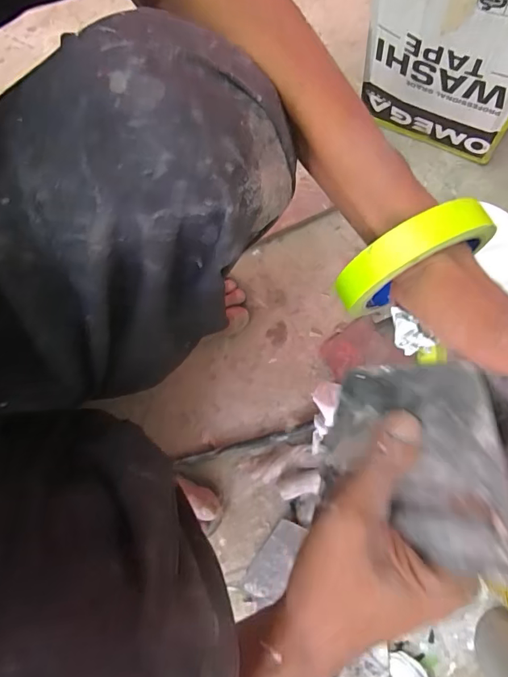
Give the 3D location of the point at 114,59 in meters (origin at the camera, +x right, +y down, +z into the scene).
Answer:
(-0.056, -0.117, 0.180)

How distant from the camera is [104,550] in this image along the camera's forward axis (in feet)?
0.71

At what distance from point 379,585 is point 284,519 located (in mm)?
376

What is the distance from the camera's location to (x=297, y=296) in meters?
0.64

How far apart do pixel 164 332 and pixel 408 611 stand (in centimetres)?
20.2

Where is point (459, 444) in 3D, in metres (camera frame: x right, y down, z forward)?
(0.106, 0.051, 0.224)

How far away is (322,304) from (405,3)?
1.253ft

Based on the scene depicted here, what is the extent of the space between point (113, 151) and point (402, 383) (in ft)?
0.63

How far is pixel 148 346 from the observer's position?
0.31 m

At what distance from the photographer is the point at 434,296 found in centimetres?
20.8

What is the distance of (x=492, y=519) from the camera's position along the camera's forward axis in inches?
8.04

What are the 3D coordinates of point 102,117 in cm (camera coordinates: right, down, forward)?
(-6.0, -9.3, 18.3)

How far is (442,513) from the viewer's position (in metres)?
0.23

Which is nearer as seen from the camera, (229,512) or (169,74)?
(169,74)

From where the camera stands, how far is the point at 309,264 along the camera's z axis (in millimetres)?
644

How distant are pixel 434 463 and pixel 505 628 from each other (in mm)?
440

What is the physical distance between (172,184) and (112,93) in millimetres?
42

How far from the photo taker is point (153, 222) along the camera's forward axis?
0.665 feet

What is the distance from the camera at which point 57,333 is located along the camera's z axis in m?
0.29
